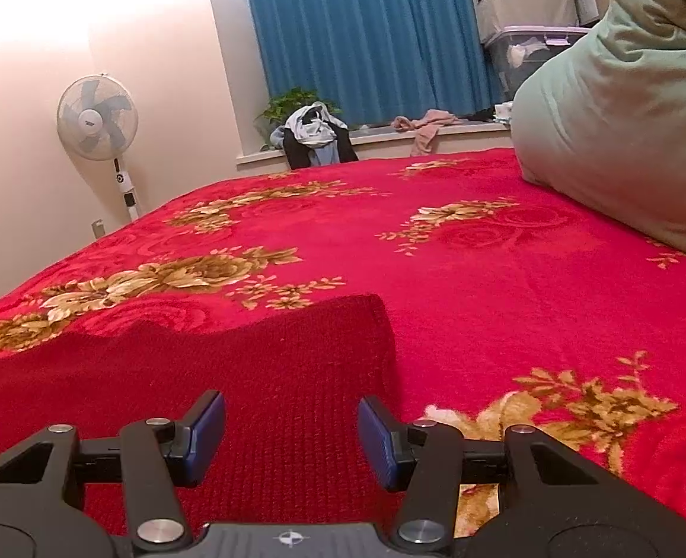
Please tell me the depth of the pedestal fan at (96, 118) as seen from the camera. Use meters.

1.808 m

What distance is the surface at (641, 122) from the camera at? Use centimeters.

50.4 cm

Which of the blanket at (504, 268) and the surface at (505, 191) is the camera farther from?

the surface at (505, 191)

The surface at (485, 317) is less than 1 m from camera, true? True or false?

true

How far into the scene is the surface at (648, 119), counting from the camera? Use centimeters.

48.8 cm

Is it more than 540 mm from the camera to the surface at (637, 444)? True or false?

false

